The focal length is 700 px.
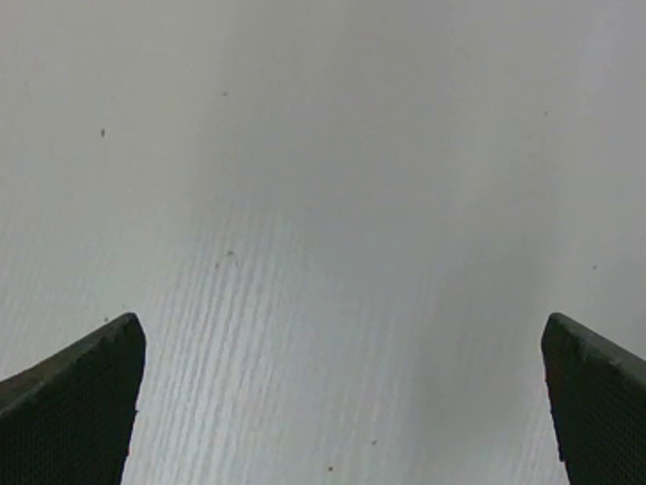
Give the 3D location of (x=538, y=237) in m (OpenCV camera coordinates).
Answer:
(0.087, -0.002, 0.277)

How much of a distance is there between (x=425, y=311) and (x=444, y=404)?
3.7 centimetres

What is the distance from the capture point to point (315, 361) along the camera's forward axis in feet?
0.936

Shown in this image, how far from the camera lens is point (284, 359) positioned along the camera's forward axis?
0.288 m

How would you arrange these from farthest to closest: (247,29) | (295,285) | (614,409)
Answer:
(247,29), (295,285), (614,409)

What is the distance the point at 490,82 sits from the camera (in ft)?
0.949

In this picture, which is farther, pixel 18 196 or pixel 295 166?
pixel 18 196

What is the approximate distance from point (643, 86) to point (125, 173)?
0.224 meters

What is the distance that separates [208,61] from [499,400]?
192 millimetres

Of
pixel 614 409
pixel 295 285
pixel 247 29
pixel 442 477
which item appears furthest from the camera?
pixel 247 29

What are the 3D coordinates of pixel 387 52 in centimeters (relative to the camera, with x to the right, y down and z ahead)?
(2.8, -8.2, 29.9)

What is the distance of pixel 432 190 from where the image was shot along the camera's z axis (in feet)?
0.942

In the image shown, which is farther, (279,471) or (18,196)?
(18,196)

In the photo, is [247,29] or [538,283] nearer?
[538,283]

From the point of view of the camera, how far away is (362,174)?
0.293 metres

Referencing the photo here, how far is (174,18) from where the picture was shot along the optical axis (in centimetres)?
31.9

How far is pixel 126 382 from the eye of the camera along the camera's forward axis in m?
0.139

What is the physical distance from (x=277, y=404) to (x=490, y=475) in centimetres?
8.9

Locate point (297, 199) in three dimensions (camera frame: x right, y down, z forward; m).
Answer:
(-0.011, -0.018, 0.296)

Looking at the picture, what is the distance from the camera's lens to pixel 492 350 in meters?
0.274

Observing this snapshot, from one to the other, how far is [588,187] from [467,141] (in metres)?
0.052

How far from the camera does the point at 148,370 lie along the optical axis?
297 millimetres

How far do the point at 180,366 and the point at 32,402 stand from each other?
199 millimetres
